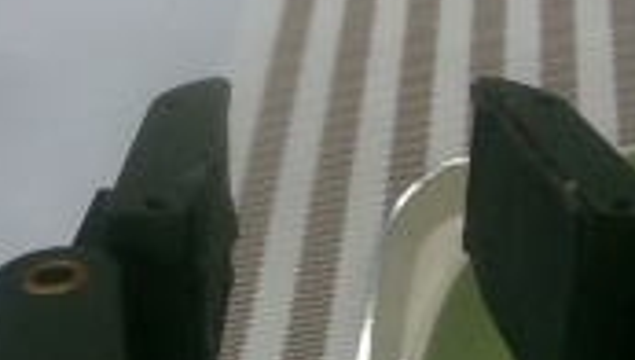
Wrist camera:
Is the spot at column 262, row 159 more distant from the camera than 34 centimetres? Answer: nope
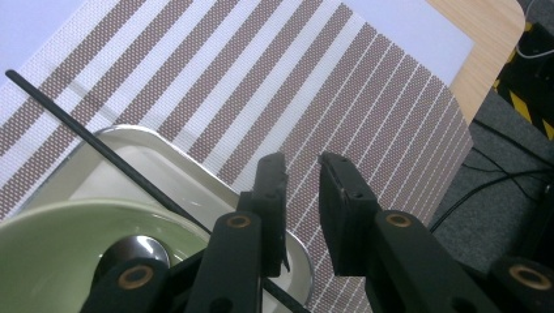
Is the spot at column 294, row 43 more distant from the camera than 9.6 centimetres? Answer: yep
